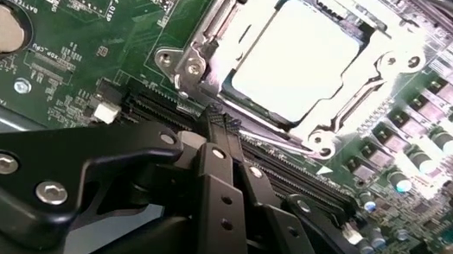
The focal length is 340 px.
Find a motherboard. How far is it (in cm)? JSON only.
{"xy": [87, 18], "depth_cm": 14.4}
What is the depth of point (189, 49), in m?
0.145
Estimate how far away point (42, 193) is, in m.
0.071
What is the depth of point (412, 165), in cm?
17.9
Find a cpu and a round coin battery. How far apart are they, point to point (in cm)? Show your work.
Cpu: at (294, 55), depth ≈ 14.1 cm
Round coin battery: at (3, 28), depth ≈ 14.1 cm
Difference across the image ≈ 12.1 cm
Depth difference = 14.1 - 14.1 = 0.0 cm
Distance = √(difference across the image² + depth difference²) = √(12.1² + 0.0²) = 12.1 cm
